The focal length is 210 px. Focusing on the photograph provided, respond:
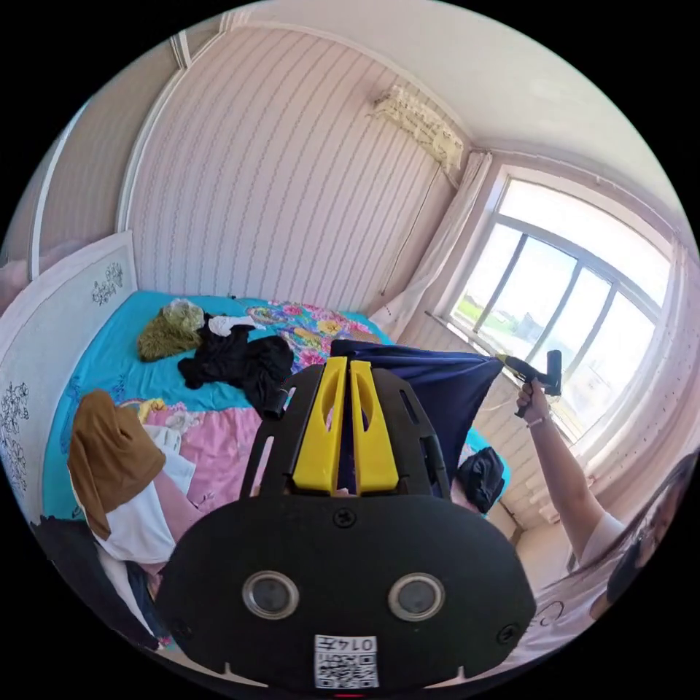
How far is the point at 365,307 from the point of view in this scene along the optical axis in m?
1.873

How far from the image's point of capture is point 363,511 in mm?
47

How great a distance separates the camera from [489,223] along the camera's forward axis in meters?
1.432

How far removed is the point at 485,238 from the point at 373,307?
128.5 cm

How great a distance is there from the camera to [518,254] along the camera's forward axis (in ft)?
4.185

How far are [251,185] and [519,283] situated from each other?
2113mm

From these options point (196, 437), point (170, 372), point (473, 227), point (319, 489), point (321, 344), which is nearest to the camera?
point (319, 489)

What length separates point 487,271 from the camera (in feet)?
4.980

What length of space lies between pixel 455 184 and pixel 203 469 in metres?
2.623

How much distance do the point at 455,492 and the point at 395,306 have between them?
1.524 meters

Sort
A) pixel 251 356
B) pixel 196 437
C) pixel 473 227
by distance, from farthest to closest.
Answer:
pixel 473 227, pixel 251 356, pixel 196 437

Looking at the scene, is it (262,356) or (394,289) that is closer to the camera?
(262,356)

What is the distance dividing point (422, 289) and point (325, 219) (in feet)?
3.292

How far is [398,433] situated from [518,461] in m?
1.809

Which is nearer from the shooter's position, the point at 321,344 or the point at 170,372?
the point at 170,372

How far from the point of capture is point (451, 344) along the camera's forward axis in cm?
166.3

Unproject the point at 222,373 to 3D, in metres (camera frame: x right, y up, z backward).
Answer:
(-0.513, -0.068, -0.724)

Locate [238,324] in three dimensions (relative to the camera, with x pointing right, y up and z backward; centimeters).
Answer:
(-61.1, 17.0, -100.1)

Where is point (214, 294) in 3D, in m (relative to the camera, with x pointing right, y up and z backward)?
(-0.957, 0.433, -1.203)

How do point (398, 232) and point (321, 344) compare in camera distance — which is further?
point (398, 232)

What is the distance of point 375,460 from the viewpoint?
0.066 metres

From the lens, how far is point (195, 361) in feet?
2.295

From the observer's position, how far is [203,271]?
108.7cm
